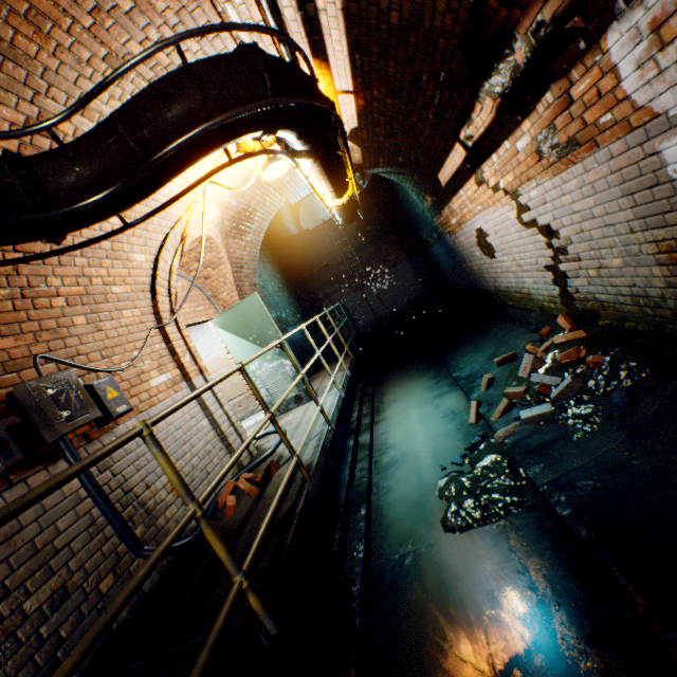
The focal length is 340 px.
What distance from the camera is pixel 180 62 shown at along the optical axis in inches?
116

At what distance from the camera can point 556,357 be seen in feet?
12.7

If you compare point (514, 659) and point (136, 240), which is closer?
point (514, 659)

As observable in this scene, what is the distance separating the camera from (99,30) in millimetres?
2369

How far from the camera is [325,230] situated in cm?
1218

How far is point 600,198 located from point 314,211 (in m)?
25.2

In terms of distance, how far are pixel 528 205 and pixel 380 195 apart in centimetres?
882

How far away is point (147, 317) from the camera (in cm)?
415

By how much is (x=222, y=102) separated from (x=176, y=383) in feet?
10.5

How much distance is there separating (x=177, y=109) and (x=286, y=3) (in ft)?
5.91

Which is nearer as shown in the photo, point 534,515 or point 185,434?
point 534,515

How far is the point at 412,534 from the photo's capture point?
324cm

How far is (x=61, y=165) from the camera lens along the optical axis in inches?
81.4

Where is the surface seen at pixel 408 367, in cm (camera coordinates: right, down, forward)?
(174, 72, 838)

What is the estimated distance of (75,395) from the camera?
270cm

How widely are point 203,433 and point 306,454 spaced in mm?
1423

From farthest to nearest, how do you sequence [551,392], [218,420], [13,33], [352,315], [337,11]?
1. [352,315]
2. [218,420]
3. [551,392]
4. [337,11]
5. [13,33]

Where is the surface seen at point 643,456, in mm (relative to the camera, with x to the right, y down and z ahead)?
(2212, 855, 2453)

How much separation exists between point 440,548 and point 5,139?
4.19m

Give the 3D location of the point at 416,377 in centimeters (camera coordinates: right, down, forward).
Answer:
(170, 85, 742)

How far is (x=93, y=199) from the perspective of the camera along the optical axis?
6.78ft

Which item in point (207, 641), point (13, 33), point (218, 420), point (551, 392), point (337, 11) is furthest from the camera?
point (218, 420)

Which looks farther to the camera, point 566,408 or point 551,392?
point 551,392
